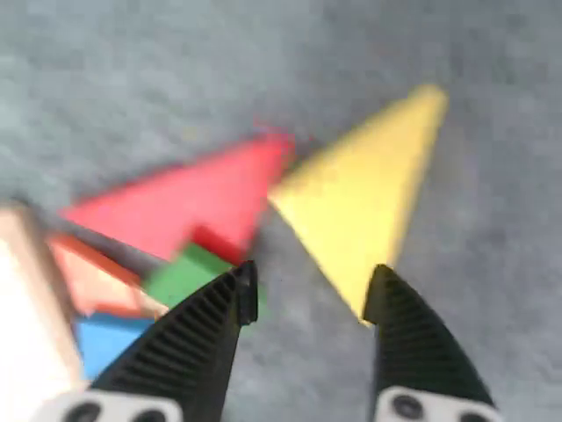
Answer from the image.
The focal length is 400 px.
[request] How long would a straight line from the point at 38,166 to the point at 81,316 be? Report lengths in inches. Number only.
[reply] 2.7
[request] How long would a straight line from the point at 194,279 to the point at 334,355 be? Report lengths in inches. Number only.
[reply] 3.1
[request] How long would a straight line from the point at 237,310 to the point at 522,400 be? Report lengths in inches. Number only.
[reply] 6.5
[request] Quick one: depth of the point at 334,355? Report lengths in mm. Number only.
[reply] 185
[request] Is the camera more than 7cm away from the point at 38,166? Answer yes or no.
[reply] yes
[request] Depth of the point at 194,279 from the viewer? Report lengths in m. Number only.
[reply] 0.155
